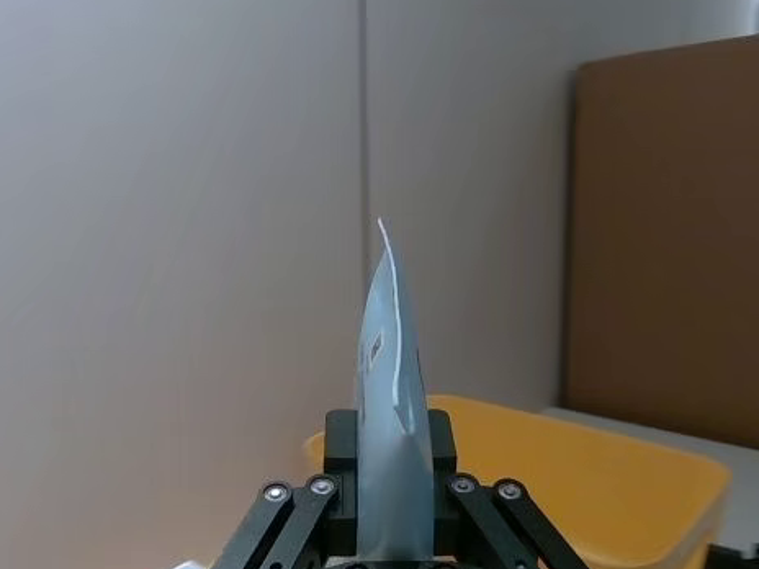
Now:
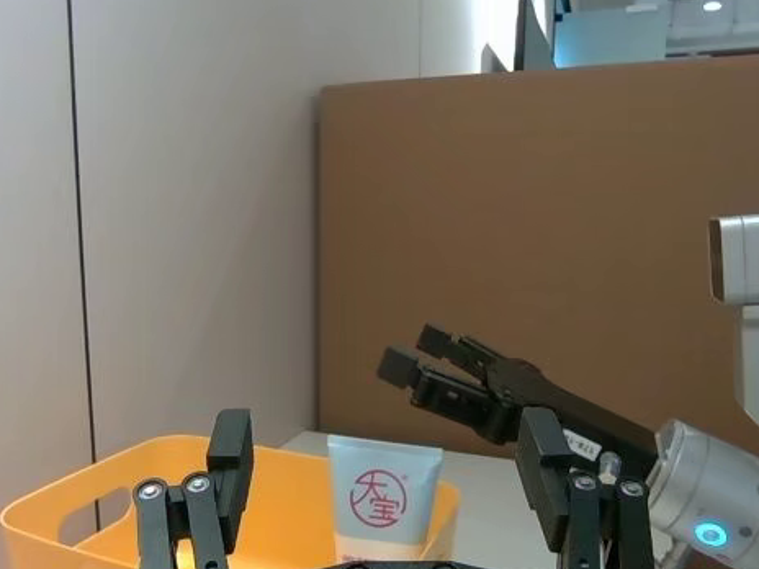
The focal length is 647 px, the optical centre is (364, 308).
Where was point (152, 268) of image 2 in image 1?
[421, 244]
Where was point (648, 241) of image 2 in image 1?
out of view
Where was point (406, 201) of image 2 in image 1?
[669, 178]
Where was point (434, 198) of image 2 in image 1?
[702, 174]
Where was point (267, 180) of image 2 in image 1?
[524, 160]
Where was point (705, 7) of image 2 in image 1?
out of view
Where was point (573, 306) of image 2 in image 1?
out of view
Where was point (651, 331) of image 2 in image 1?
out of view
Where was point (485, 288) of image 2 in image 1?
[758, 270]
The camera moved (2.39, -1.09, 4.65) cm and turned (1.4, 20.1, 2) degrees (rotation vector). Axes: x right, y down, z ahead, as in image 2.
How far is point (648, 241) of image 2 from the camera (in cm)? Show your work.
In image 1: out of view, so can't triangulate
Depth by eye ≈ 79.1 cm
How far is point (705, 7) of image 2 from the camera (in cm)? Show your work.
In image 1: out of view, so can't triangulate
Depth by eye ≈ 336.6 cm
